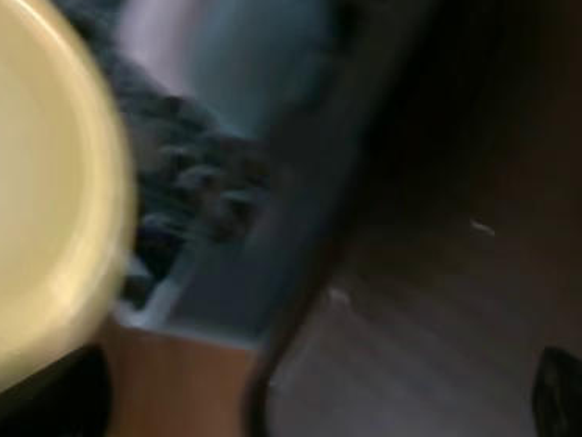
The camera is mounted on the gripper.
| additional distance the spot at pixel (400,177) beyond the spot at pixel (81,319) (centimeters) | 15.1 |
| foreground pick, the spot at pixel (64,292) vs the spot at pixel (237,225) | spot at pixel (64,292) |
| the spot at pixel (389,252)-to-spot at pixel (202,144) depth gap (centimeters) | 12.9 |
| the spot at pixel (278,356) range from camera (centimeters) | 35.3 |
